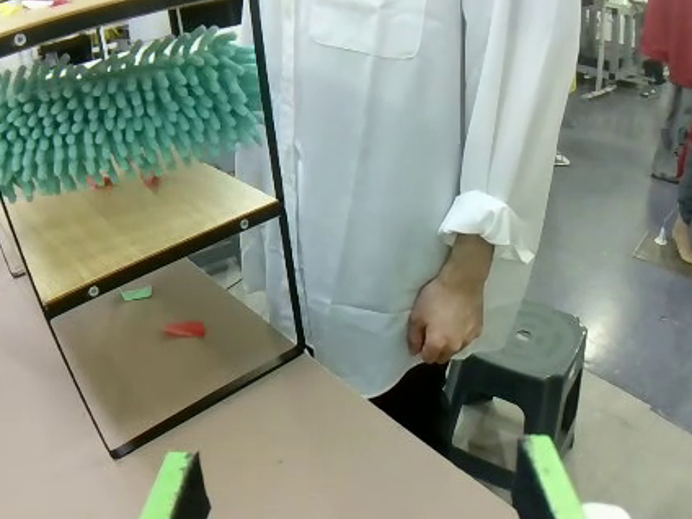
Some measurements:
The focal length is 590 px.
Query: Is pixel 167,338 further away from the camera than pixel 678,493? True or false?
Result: False.
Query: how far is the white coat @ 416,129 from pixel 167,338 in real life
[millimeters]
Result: 335 mm.
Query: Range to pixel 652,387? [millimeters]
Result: 1566 mm.
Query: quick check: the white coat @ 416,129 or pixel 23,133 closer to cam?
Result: Pixel 23,133.
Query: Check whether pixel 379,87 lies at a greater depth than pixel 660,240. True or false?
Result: False.
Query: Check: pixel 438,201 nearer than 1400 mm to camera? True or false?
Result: True.
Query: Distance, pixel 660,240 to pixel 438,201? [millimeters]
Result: 2045 mm.
